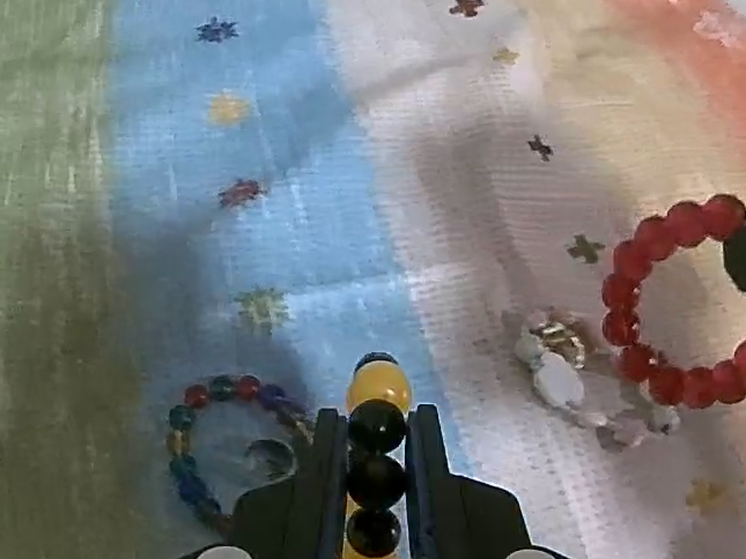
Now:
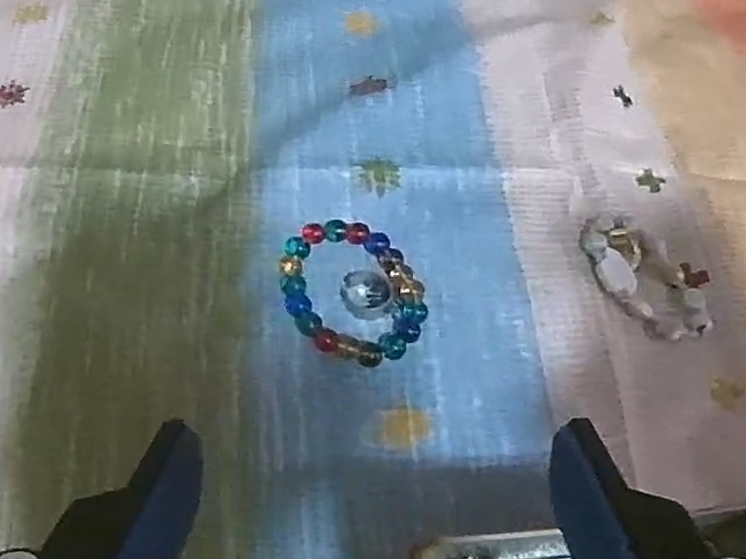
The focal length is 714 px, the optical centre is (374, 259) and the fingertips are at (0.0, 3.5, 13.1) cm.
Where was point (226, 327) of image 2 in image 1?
[119, 531]
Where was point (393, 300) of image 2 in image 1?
[299, 467]
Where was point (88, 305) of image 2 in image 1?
out of view
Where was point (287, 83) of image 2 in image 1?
[148, 204]
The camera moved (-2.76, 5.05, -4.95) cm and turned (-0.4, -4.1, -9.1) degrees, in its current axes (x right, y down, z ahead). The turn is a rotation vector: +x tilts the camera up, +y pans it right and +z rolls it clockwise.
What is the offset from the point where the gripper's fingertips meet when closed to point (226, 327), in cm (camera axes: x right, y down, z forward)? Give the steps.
Same point in image 1: (119, 531)
Lens distortion: too large to triangulate
Depth by eye ≈ 27.7 cm
Right of the camera = (x − centre x) × depth ÷ focal length = (226 − 374) × 27.7 ÷ 714 = -5.7 cm
Down from the camera = (y − centre y) × depth ÷ focal length = (327 − 259) × 27.7 ÷ 714 = 2.6 cm
Offset = (right, down, depth) − fingertips = (-5.7, 2.6, 27.7) − (0.0, 3.5, 13.1) = (-5.7, -0.9, 14.6) cm
Between the fingers? no
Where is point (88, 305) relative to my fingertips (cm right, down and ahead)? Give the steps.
Same point in image 1: out of view, so can't triangulate
Depth by eye ≈ 27.1 cm
Right of the camera ≈ -11.5 cm
Down from the camera ≈ 1.9 cm
Offset = (right, down, depth) − fingertips = (-11.5, 1.9, 27.1) − (0.0, 3.5, 13.1) = (-11.5, -1.6, 14.0) cm
Between the fingers? no
